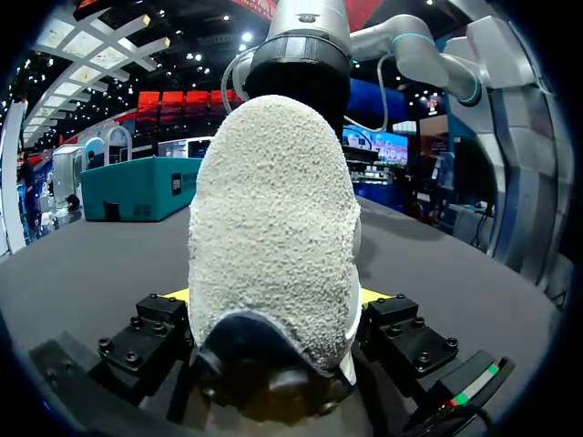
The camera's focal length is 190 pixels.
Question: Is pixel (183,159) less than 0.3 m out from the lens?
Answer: no

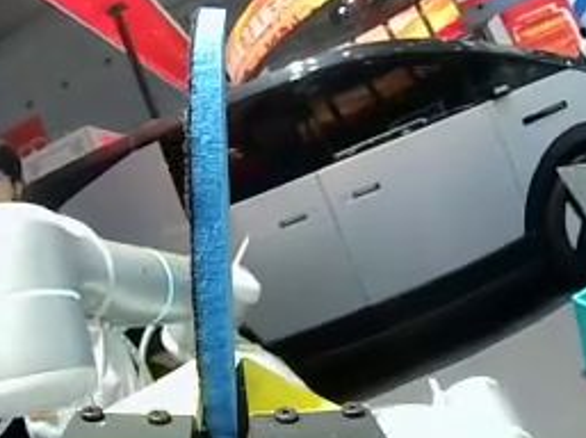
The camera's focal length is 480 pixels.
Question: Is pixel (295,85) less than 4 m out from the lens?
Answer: yes

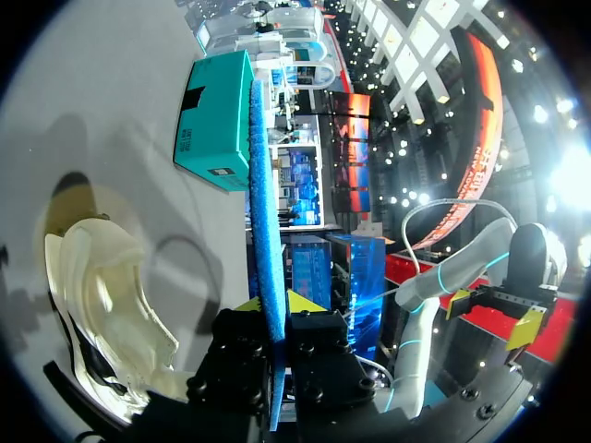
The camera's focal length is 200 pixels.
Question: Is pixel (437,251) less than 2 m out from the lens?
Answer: no

